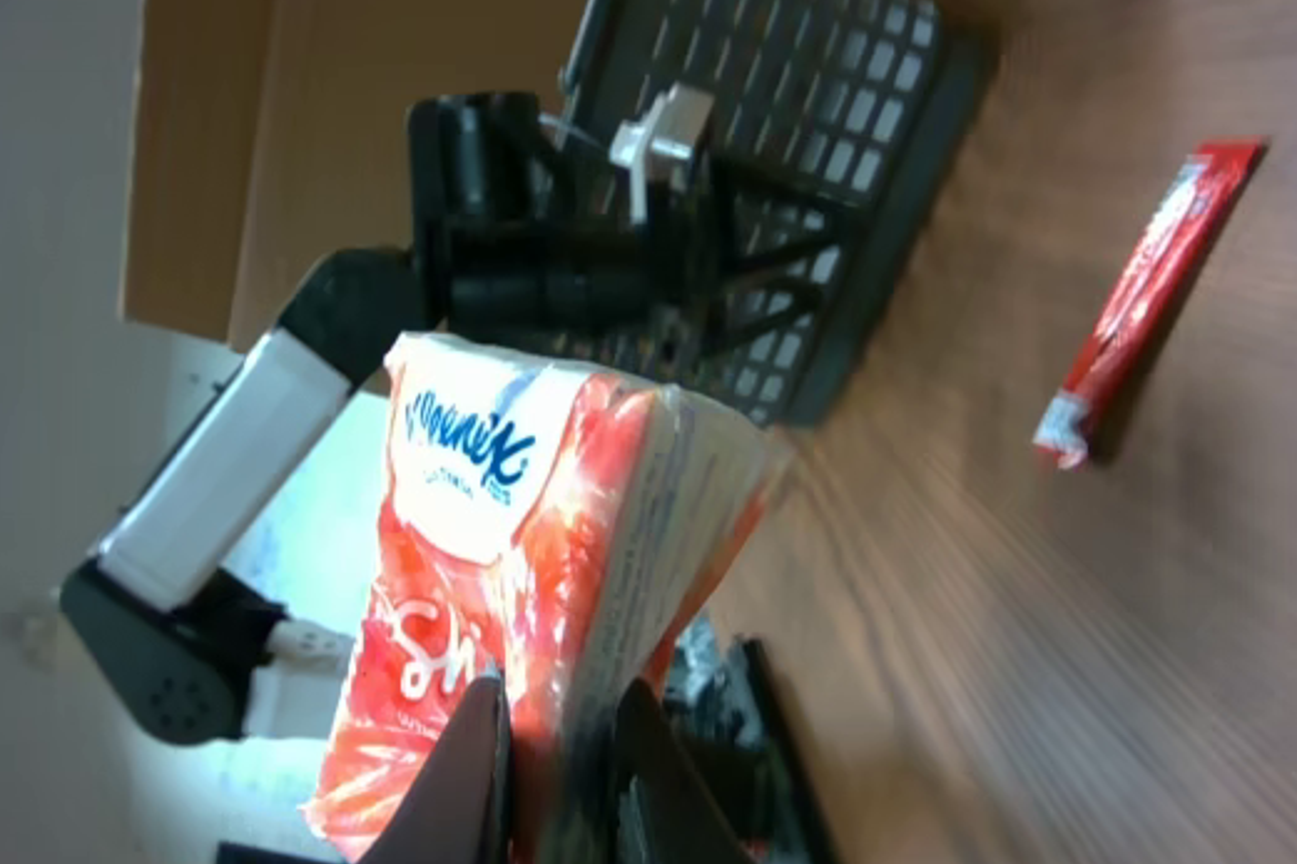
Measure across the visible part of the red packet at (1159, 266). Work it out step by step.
True size ≈ 15.1 cm
Edges: (1050, 456), (1232, 141)
Size in pixels = sqrt((1232 - 1050)^2 + (456 - 141)^2) = 364 px
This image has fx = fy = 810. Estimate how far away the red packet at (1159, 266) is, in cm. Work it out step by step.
Depth = focal length * true size / size in pixels = 810 * 15.1 / 364 = 33.6 cm
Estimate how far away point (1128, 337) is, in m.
0.36
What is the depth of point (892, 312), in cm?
59.6
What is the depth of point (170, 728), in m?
0.46
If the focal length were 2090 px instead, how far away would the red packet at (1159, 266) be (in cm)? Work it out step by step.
Depth = focal length * true size / size in pixels = 2090 * 15.1 / 364 = 86.7 cm
